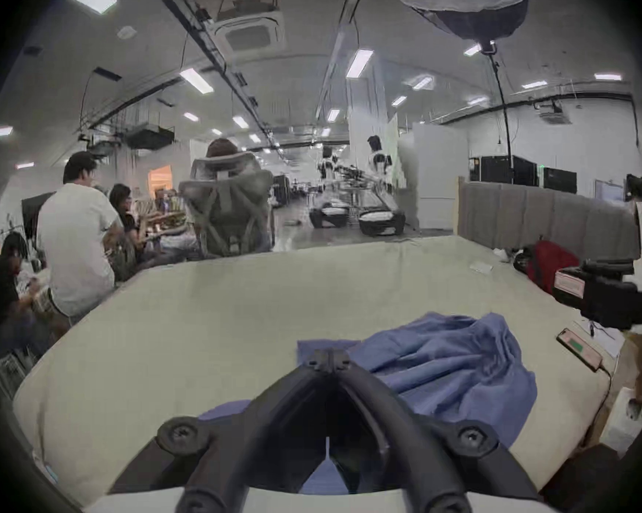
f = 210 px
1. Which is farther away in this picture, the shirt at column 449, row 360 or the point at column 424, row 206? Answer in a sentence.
The point at column 424, row 206 sits farther back.
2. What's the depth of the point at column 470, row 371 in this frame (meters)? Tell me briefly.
Approximately 0.257m.
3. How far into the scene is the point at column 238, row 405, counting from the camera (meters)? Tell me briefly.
Maybe 0.262m.
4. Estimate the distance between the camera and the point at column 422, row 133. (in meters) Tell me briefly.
Approximately 2.582m.
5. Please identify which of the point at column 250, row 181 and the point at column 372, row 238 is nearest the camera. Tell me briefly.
Should be the point at column 250, row 181.
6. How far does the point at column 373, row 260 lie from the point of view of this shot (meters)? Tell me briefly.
Approximately 0.853m.
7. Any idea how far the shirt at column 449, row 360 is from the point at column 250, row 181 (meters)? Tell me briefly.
approx 1.077m
